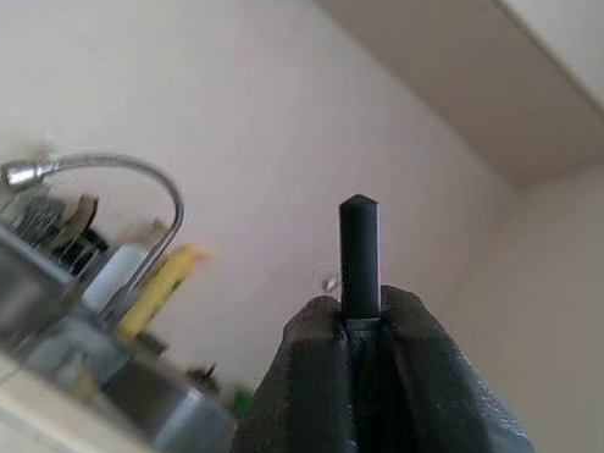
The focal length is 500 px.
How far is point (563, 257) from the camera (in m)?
0.840
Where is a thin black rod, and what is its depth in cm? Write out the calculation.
Location: (360, 264)
Edges: (358, 194), (360, 319)
Apparent size = √((360 - 358)² + (319 - 194)²) = 125 px
Real size ≈ 2.1 cm
Distance from the camera = focal length × real size / apparent size = 500 × 2.1 / 125 = 8.4 cm
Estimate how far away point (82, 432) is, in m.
0.372
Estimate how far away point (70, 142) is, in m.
0.884
